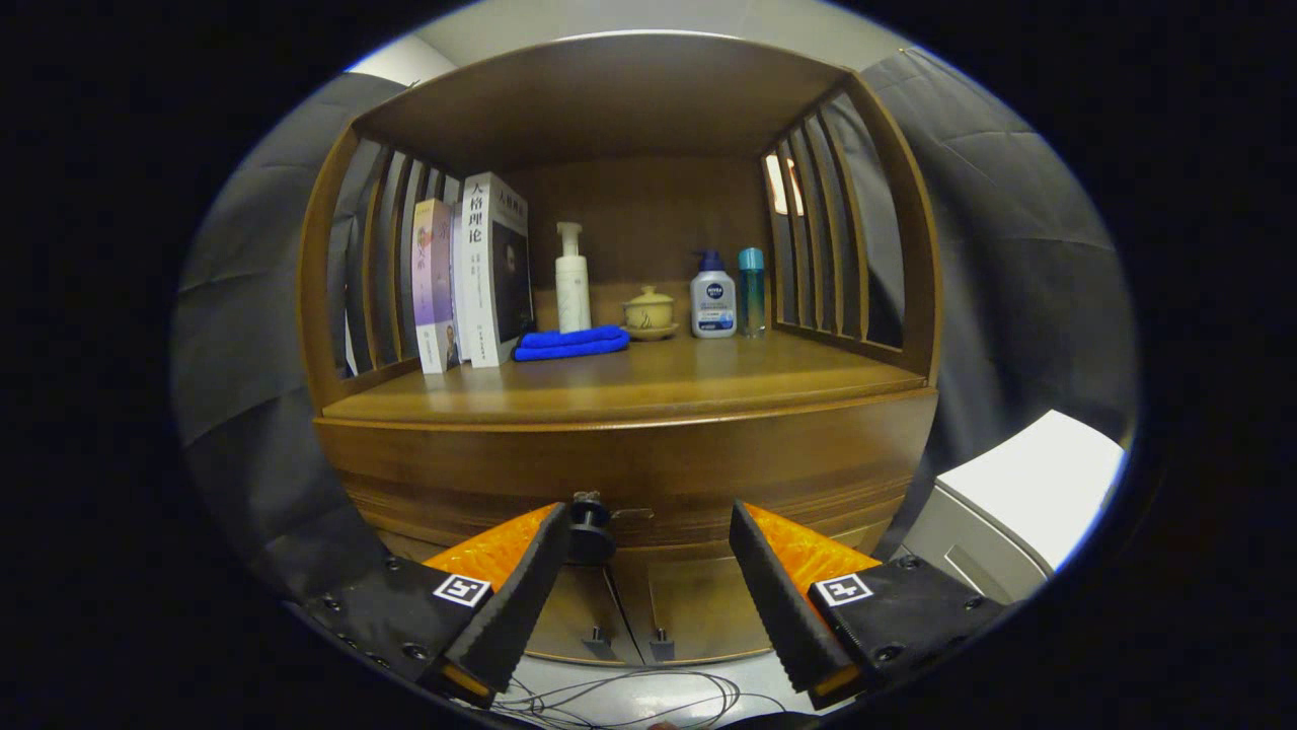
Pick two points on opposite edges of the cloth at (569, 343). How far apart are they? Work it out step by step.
Actual size: about 13.1 cm
Opposite edges: (516, 348), (628, 338)
Size in pixels = sqrt((628 - 516)^2 + (348 - 338)^2) = 112 px
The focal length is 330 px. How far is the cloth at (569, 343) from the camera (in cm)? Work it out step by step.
Distance from the camera = focal length * actual size / size in pixels = 330 * 13.1 / 112 = 38.6 cm
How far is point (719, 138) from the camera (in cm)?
37.8
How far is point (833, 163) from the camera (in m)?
0.269
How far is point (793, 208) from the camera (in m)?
0.383
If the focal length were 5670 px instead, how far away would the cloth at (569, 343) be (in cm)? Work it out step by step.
Distance from the camera = focal length * actual size / size in pixels = 5670 * 13.1 / 112 = 663.2 cm
